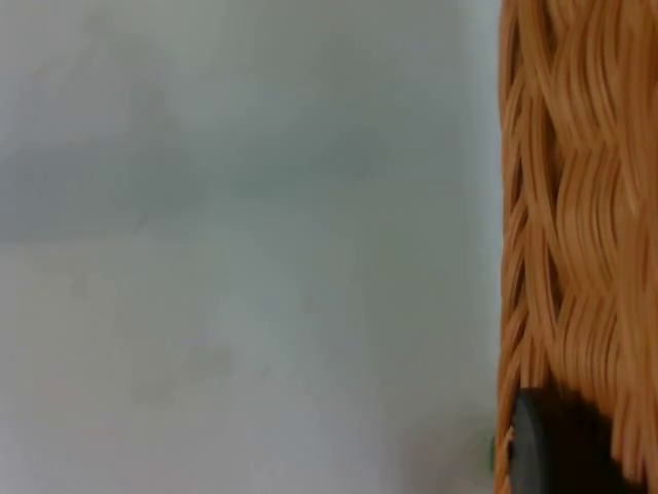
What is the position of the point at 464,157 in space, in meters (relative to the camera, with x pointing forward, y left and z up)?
(0.322, -0.067, 0.051)

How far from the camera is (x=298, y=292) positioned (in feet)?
0.888

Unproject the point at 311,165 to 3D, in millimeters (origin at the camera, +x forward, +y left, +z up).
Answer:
(281, 10, 42)

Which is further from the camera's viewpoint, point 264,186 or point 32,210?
point 264,186

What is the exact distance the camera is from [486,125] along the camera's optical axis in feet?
1.087

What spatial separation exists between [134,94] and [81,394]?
115 millimetres

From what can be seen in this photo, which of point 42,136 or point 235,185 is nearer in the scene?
point 42,136

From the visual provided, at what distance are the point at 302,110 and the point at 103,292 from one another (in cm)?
11.7

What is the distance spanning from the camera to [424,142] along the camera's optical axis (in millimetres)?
312

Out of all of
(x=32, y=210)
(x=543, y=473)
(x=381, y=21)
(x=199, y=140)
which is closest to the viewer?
(x=543, y=473)

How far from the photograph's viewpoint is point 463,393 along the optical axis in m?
0.306

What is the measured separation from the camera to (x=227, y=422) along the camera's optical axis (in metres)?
0.250

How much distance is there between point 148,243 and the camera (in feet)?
0.799

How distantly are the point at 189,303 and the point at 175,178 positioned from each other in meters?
0.050

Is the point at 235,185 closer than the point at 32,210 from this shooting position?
No

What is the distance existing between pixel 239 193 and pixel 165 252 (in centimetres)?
4.0

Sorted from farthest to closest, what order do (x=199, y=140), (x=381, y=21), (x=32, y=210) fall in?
(x=381, y=21), (x=199, y=140), (x=32, y=210)

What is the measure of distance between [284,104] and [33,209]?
112 mm

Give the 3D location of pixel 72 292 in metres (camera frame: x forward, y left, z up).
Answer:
(0.229, 0.094, -0.012)

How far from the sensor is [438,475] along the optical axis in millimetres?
294

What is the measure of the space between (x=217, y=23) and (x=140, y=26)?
0.107 ft

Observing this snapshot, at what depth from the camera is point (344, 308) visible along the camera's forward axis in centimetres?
28.1

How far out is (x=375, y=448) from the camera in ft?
0.919
